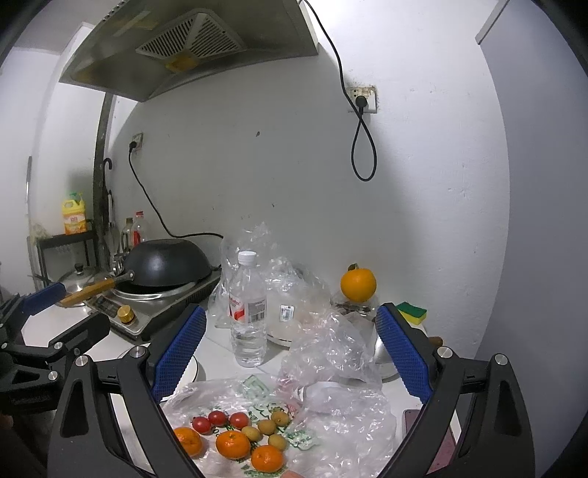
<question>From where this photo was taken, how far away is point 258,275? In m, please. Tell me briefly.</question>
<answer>The depth is 0.387 meters.</answer>
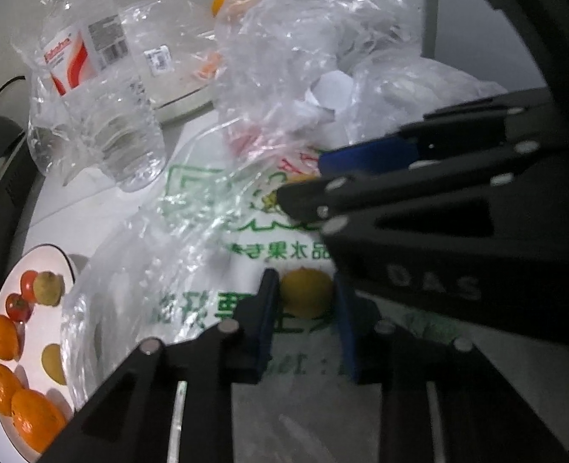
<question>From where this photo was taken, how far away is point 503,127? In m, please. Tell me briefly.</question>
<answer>The depth is 0.068 meters.</answer>
